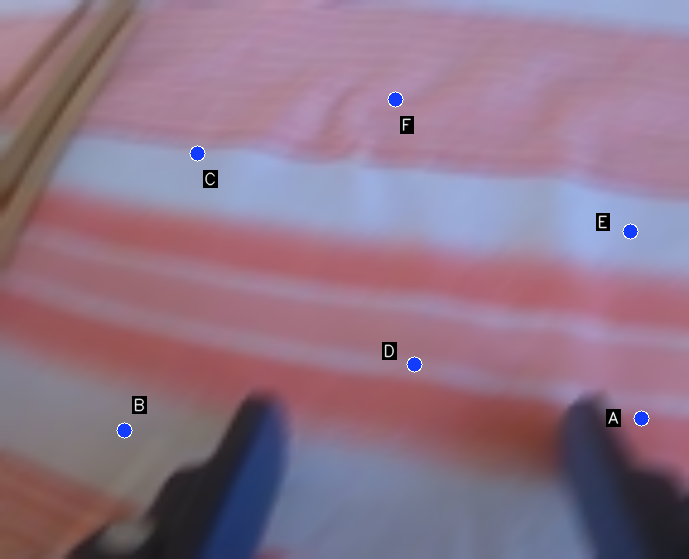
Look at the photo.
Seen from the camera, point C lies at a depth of 188 mm.
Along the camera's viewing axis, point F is 190 mm out.
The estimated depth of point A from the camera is 120 mm.
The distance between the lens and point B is 136 mm.
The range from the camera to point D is 137 mm.
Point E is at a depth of 148 mm.
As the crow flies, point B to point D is 66 mm.
